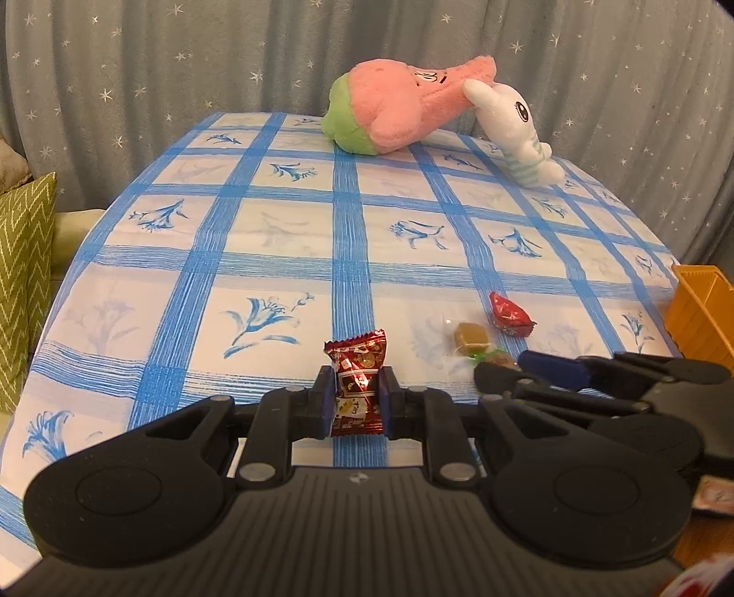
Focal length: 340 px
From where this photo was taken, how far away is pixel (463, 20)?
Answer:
It's about 43.7 cm away.
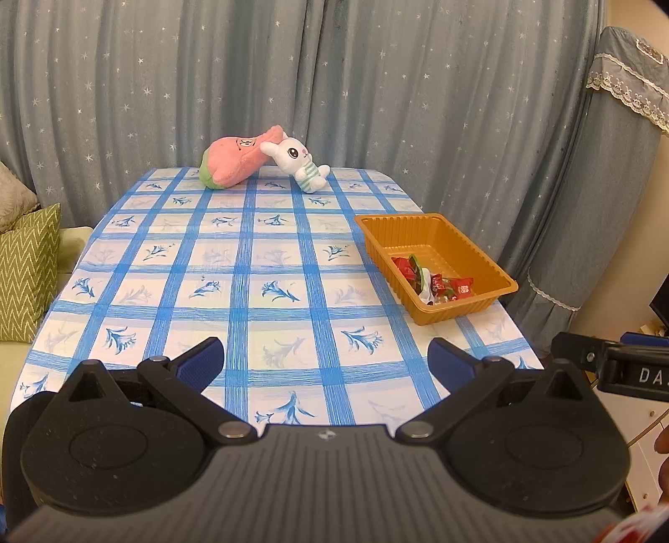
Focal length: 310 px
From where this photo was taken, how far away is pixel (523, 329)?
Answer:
It's about 131.6 cm away.
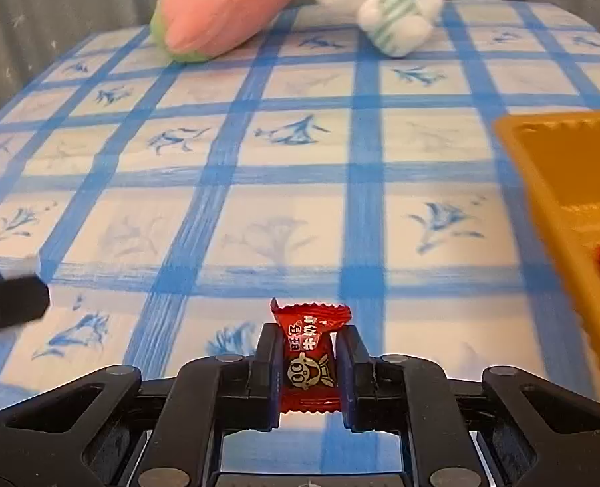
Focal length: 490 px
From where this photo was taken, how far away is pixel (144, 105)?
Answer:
It's about 50.6 cm away.
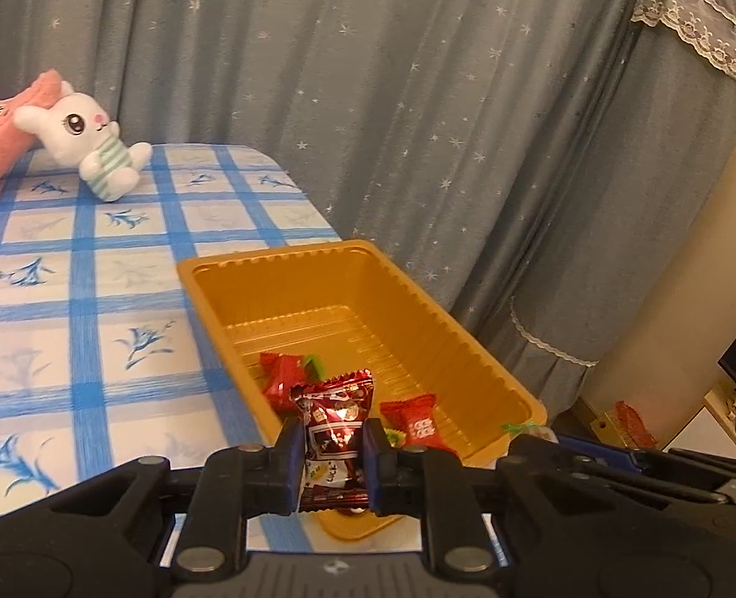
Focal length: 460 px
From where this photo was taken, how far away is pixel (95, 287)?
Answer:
It's about 39.2 cm away.
